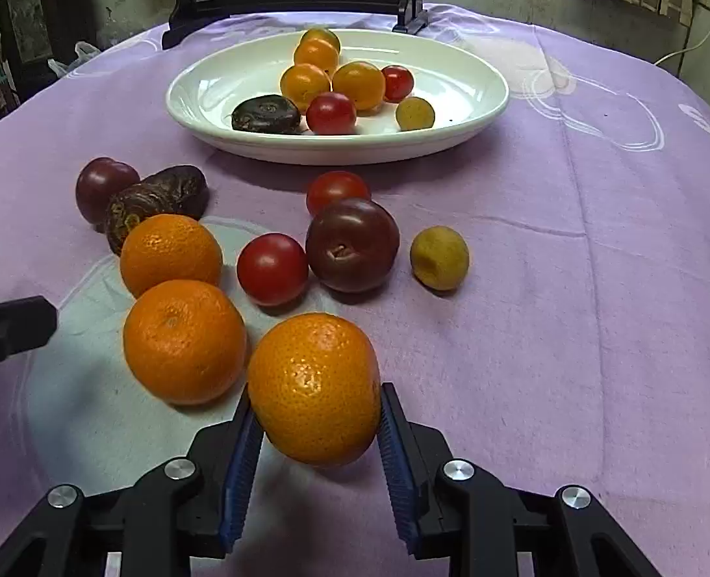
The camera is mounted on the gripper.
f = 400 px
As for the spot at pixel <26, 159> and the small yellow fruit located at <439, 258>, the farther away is the spot at pixel <26, 159>.
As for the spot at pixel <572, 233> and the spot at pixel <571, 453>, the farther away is the spot at pixel <572, 233>.
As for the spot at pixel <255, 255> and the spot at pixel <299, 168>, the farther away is the spot at pixel <299, 168>.
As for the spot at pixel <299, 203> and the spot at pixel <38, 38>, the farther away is the spot at pixel <38, 38>.
